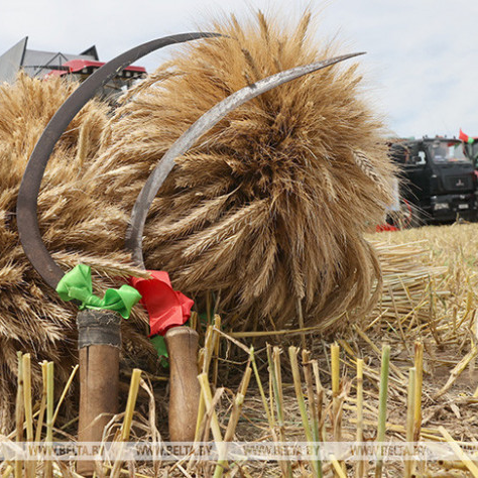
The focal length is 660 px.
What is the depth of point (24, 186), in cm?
66.7
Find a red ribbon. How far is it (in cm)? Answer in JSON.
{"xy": [162, 302], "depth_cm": 68.3}
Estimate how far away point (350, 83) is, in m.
0.801
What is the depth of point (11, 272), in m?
0.658
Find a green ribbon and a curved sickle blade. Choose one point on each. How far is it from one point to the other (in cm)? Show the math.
Green ribbon: at (91, 301), depth ~ 63.1 cm
Curved sickle blade: at (49, 143), depth ~ 68.3 cm
Difference in the image plane ~ 16.7 cm
Depth difference = 68.3 - 63.1 = 5.2 cm
Straight-line distance = sqrt(difference in the image plane**2 + depth difference**2) = sqrt(16.7**2 + 5.2**2) = 17.5 cm
